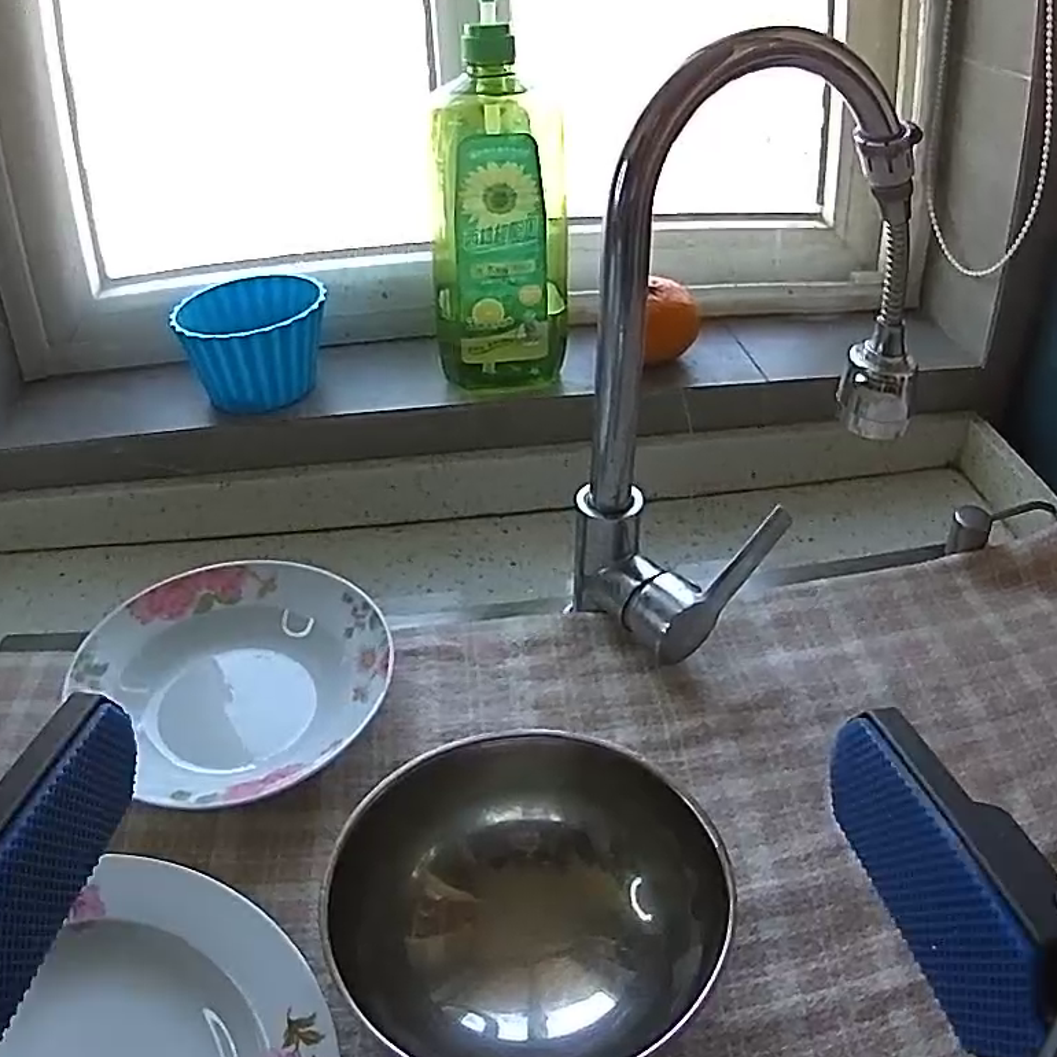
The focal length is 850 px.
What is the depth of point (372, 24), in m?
0.570
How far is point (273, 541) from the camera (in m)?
0.601
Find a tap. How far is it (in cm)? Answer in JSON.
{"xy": [667, 611], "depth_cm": 42.2}
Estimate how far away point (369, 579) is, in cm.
56.3
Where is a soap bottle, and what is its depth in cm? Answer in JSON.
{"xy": [492, 139], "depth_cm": 49.4}
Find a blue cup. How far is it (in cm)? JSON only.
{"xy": [264, 356], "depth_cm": 55.3}
